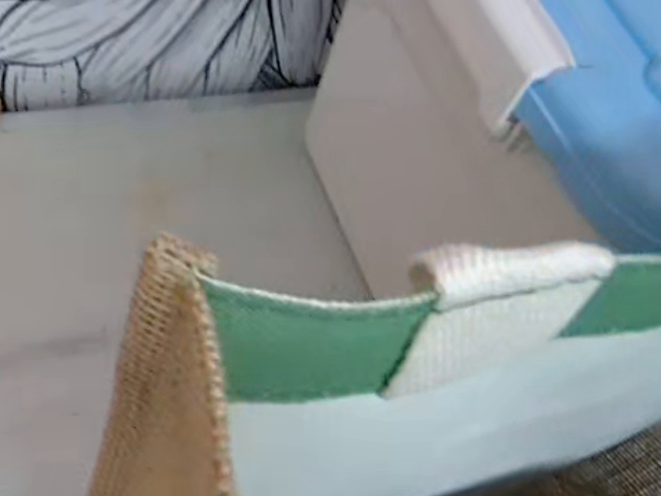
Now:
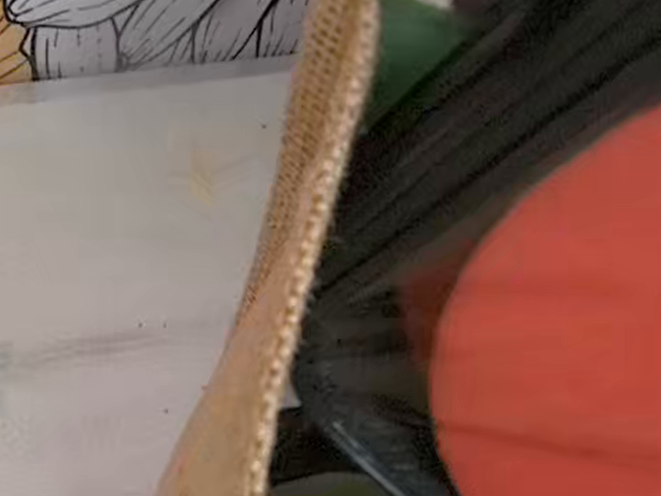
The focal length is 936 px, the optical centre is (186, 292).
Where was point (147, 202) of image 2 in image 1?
[109, 221]
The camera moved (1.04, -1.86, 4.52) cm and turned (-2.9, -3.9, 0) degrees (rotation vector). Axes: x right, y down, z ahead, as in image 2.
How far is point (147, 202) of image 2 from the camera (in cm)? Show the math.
Match in image 1: (109, 221)
Lens distortion: small
Without the rotation = (109, 221) rotated by (2.9, 3.9, 0) degrees = (173, 173)
Parallax in y = 173 − 202 = -29 px
Pixels from centre = 173 − 292 = -119 px
Depth = (focal length × move down − pixels from centre × move ahead) ÷ parallax = (936 × (-1.86) − (-119) × 4.52) ÷ (-29) = (-1740.96 − (-537.88)) ÷ (-29) = -1203.08 ÷ (-29) = 41.5 cm
